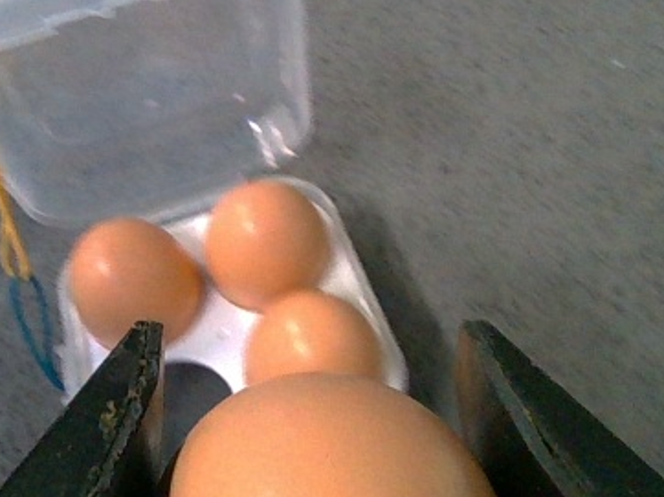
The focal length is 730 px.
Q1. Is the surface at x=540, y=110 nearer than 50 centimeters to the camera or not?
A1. Yes

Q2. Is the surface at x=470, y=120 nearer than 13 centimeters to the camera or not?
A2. No

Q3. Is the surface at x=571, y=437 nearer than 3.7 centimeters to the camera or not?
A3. No

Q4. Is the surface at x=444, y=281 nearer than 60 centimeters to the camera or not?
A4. Yes

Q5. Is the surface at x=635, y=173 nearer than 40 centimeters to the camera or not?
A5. Yes

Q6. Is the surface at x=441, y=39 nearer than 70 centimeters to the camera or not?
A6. Yes

